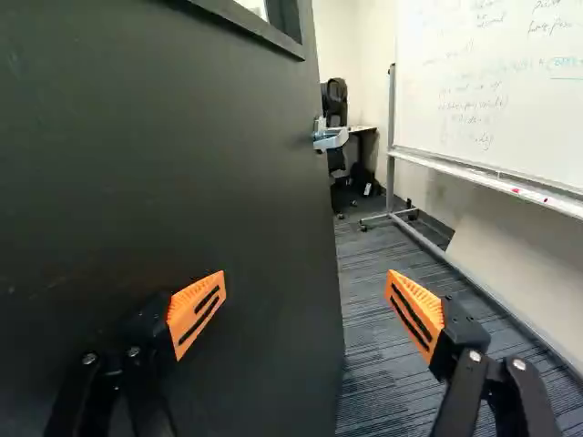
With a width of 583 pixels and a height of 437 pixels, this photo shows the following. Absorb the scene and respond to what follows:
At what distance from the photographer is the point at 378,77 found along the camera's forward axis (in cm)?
223.4

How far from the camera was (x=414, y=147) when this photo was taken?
1.439 meters

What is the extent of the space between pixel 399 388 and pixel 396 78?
5.932 feet

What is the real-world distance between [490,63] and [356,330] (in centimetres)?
133.7

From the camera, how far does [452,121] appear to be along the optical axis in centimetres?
109.6

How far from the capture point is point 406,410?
0.827m

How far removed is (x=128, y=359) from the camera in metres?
0.100

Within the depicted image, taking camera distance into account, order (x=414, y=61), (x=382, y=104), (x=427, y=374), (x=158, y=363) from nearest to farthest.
(x=158, y=363) < (x=427, y=374) < (x=414, y=61) < (x=382, y=104)

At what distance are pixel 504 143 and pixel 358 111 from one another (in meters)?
2.317

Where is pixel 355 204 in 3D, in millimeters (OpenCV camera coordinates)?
(653, -285, 2527)

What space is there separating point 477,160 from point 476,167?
0.036 m

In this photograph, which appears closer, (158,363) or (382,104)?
(158,363)

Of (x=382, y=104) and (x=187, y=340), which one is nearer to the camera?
(x=187, y=340)

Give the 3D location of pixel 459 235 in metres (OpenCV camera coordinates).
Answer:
(1.027, 0.041, 1.384)

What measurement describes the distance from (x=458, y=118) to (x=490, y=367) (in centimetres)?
132.9

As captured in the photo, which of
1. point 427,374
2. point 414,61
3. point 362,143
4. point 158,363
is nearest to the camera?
point 158,363

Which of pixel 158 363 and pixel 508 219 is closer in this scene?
pixel 158 363

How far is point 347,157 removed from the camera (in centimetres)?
304.5

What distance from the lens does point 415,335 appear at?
137mm

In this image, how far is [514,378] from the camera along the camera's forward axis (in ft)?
0.301

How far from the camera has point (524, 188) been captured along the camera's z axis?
2.647 ft

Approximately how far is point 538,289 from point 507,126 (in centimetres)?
72.7

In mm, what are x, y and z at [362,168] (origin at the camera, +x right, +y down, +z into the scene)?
(827, -794, 2869)
